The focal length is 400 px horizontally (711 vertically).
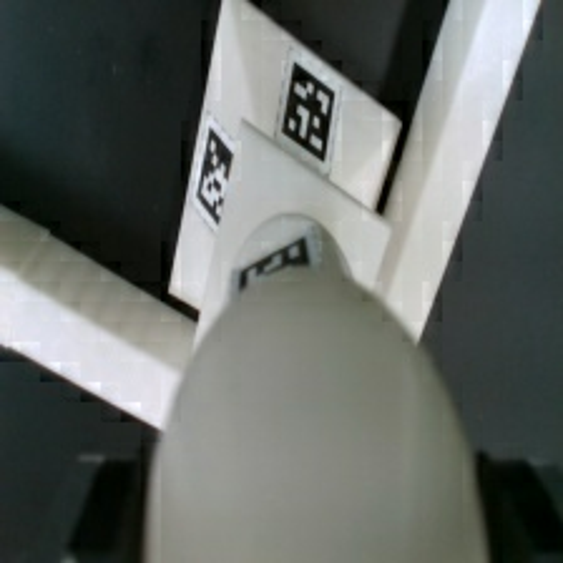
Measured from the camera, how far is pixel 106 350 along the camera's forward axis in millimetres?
177

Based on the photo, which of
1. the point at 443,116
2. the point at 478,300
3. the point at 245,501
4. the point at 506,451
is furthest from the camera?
the point at 506,451

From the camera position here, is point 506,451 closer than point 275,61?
No

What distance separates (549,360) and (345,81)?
15.8cm

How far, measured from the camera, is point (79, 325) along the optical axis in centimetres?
17.4

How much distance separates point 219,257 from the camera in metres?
0.144

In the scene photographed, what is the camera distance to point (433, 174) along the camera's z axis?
166 millimetres

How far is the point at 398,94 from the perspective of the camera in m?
0.188

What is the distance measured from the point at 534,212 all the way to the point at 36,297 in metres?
0.239

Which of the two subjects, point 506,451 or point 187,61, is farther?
point 506,451

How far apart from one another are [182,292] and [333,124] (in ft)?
0.279

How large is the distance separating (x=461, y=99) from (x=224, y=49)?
9.8 cm

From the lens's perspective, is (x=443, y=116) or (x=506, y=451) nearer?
(x=443, y=116)

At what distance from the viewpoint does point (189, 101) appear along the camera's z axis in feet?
0.601

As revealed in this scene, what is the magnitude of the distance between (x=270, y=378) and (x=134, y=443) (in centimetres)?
18.0

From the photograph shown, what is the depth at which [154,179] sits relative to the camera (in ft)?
0.626

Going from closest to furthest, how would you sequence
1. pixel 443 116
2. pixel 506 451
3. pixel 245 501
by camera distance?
pixel 245 501 < pixel 443 116 < pixel 506 451

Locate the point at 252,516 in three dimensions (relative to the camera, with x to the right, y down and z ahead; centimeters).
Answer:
(-0.5, 2.1, 6.2)

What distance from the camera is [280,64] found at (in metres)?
0.165

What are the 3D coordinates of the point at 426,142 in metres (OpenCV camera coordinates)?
(0.061, -0.033, 0.172)

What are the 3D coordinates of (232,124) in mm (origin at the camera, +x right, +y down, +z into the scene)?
(-23, -38, 174)

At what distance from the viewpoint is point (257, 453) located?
0.214 ft

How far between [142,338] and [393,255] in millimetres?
117
